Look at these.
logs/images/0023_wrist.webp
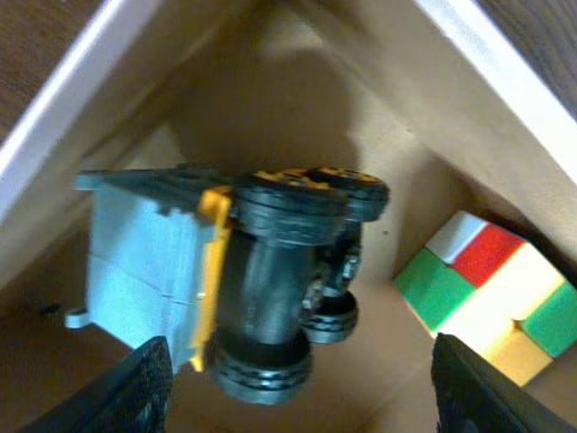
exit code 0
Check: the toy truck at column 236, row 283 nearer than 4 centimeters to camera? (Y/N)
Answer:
N
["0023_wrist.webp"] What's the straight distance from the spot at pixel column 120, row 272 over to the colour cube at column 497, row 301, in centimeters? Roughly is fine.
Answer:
13 centimeters
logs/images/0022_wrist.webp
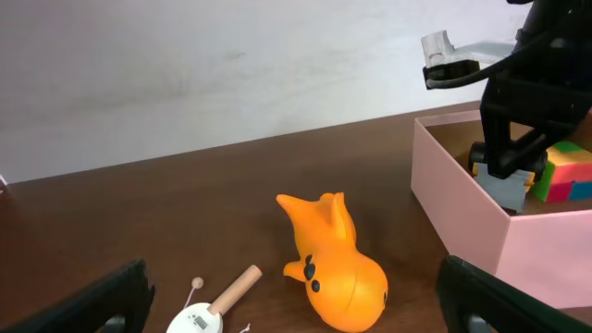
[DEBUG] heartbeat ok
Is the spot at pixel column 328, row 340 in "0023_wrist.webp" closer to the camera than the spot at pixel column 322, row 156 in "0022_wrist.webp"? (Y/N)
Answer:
Y
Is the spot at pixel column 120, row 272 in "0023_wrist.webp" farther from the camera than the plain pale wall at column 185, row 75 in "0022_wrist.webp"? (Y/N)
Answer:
N
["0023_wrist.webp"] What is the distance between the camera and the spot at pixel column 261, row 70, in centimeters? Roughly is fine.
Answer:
17 centimeters
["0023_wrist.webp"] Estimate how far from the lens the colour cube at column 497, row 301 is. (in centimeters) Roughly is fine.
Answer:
14 centimeters
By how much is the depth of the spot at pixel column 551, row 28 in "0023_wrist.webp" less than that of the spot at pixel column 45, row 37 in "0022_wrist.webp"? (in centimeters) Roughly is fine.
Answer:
34 centimeters
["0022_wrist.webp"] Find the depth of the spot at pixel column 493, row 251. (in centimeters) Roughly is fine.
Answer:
22 centimeters
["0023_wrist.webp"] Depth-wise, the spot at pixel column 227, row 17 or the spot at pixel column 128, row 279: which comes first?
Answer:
the spot at pixel column 128, row 279
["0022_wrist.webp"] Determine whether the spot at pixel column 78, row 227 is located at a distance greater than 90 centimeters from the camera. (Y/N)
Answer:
N
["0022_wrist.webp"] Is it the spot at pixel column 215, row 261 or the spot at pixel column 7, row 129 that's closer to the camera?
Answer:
the spot at pixel column 215, row 261
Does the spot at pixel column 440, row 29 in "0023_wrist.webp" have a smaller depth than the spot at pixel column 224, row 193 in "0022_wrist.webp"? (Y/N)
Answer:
Y
